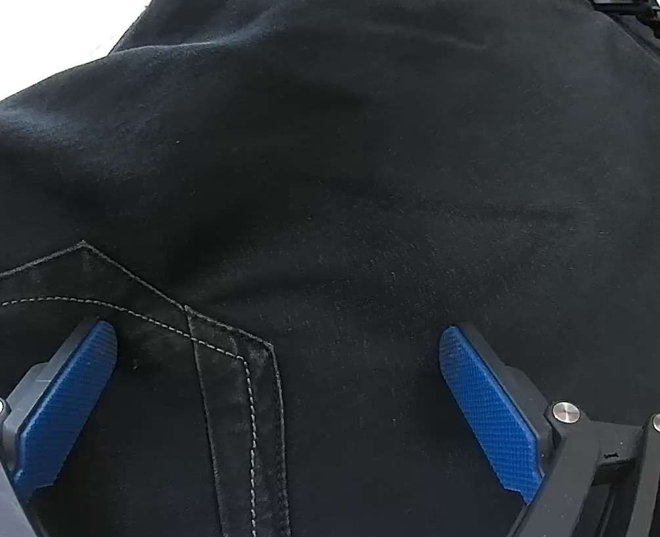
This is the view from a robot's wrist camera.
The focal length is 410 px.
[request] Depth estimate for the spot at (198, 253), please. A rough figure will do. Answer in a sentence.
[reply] The distance from the camera to the spot at (198, 253) is 12 cm.
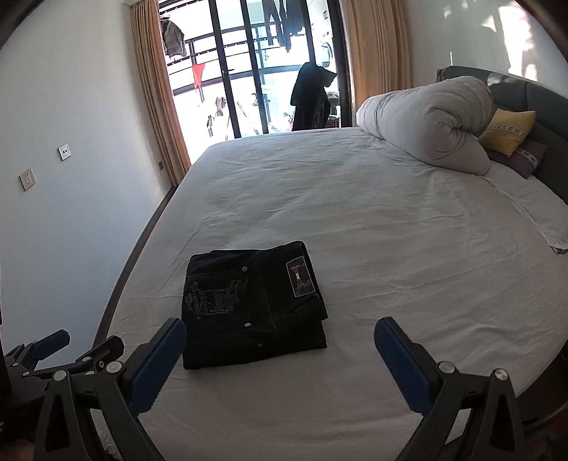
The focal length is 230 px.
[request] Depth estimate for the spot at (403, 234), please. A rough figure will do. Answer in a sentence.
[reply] The distance from the camera to the spot at (403, 234) is 54 cm.
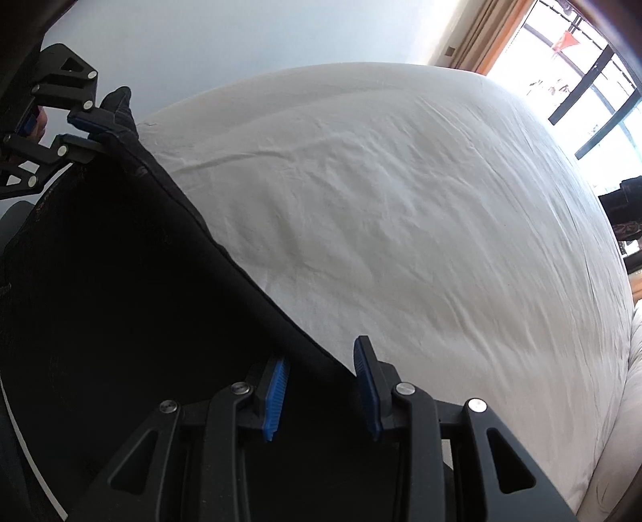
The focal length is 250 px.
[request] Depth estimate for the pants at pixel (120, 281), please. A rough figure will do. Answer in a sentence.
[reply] The distance from the camera to the pants at pixel (120, 281) is 16 cm.
